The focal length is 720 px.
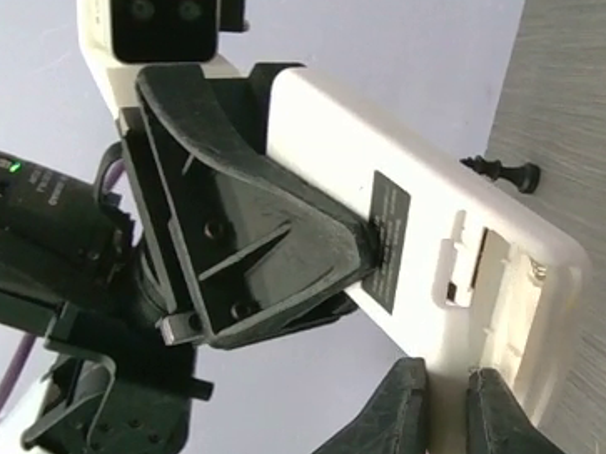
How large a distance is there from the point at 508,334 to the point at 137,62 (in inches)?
8.02

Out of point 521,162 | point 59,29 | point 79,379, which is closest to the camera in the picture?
point 79,379

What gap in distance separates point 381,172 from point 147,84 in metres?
0.112

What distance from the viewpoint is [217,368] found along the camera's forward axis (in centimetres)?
79.5

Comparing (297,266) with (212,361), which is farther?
(212,361)

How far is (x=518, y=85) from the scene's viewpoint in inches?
25.08

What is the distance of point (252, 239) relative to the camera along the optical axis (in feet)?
0.815

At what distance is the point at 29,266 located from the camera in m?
0.335

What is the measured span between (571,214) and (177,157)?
1.069ft

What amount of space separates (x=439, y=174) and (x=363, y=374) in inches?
26.21

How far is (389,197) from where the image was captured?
18.9cm

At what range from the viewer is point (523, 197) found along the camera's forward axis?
58.1 centimetres

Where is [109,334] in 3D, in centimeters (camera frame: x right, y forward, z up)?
(-8.8, 36.3, -5.2)

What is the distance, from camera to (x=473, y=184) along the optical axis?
0.557 ft

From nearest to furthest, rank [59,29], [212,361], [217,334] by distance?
[217,334], [59,29], [212,361]

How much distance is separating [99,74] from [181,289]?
9.6 centimetres

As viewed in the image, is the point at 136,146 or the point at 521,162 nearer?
the point at 136,146

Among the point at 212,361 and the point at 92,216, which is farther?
the point at 212,361

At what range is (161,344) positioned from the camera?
1.213 feet

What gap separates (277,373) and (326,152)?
615 millimetres

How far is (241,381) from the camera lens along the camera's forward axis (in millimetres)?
800

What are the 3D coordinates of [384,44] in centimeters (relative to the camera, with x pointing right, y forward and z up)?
(8.4, 73.7, 18.1)

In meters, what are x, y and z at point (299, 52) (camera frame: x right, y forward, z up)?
(0.001, 0.731, 0.167)
